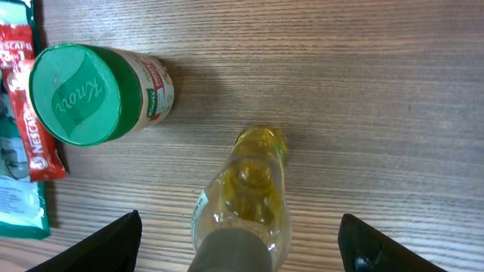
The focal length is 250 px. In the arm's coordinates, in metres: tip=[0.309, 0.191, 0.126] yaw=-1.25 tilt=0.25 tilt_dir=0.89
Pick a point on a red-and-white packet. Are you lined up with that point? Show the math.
Red-and-white packet: pixel (17, 56)
Spot straight below the gripper: (239, 221)
Offset right in the picture ≈ -0.226 m
Offset up in the picture ≈ 0.076 m
Picture right, in the arm's axes = (cos(yaw), sin(yaw)) = (cos(-1.25), sin(-1.25)) = (0.315, -0.949)
Picture up, in the arm's axes = (-sin(yaw), cos(yaw)) = (0.949, 0.315)
Move = offset right × picture right + offset up × picture up = -0.226 × (0.315, -0.949) + 0.076 × (0.949, 0.315) = (0.001, 0.238) m
New position = tip + move = (0.309, 0.191) + (0.001, 0.238) = (0.310, 0.429) m
Distance to move = √(0.001² + 0.238²) = 0.238 m
Lined up (within 0.02 m)? 0.238 ≥ 0.02, so no
